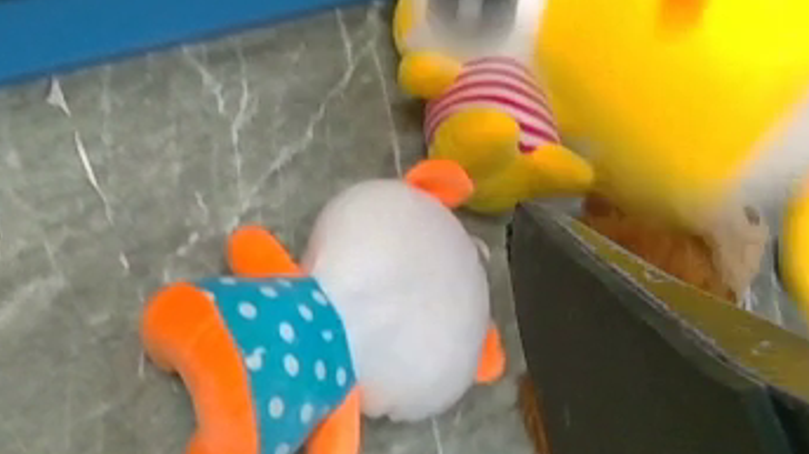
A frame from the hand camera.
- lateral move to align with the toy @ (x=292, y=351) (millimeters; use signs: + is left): -8
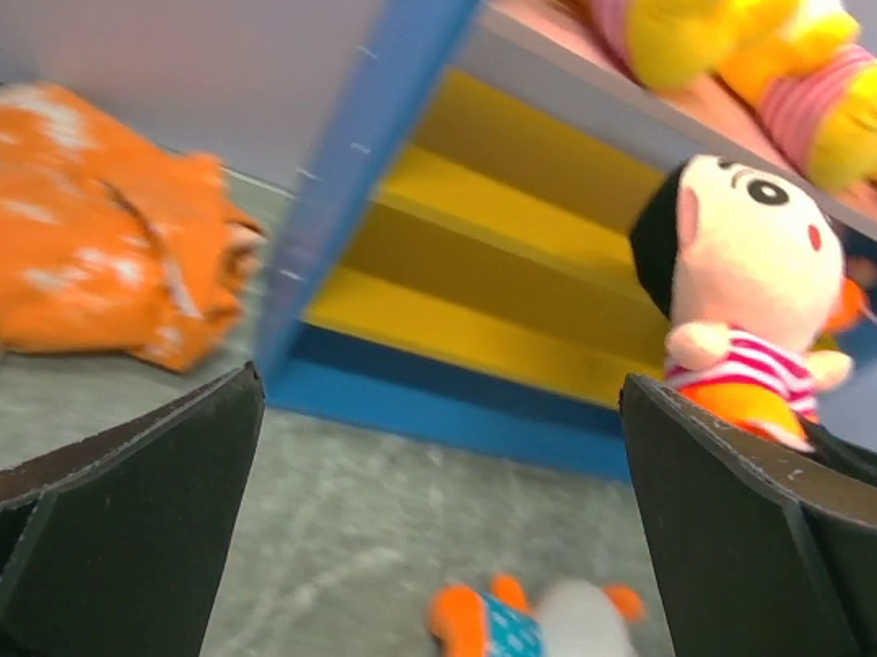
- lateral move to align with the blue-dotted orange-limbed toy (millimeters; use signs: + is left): -87
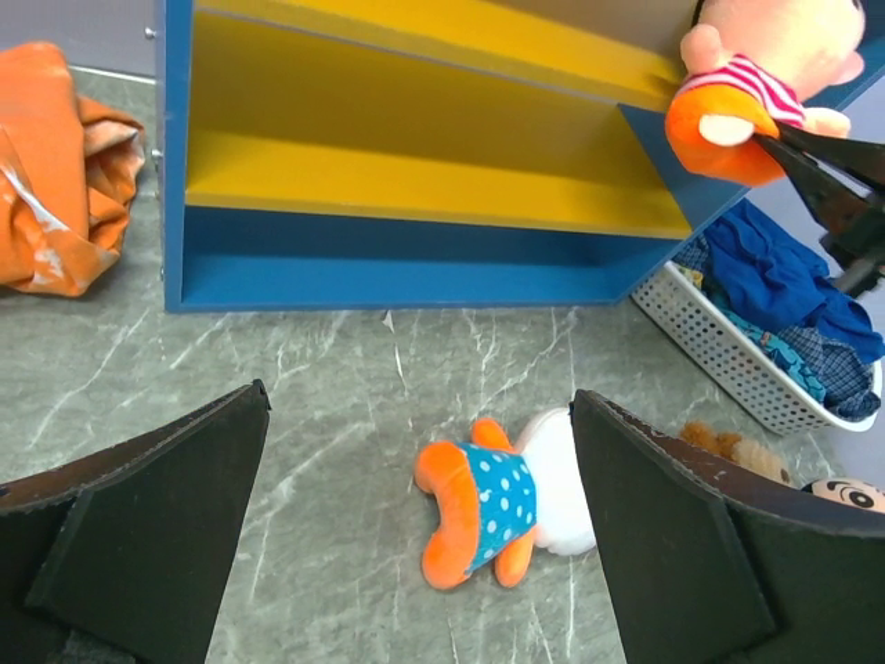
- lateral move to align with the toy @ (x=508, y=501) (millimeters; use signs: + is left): -54
